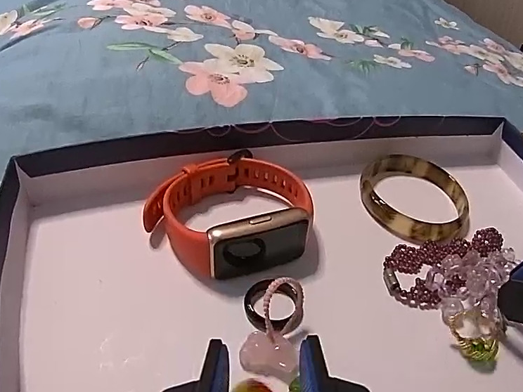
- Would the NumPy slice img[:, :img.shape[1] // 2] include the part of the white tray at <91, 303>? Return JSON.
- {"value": "yes"}
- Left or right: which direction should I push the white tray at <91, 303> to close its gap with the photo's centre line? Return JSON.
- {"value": "right"}
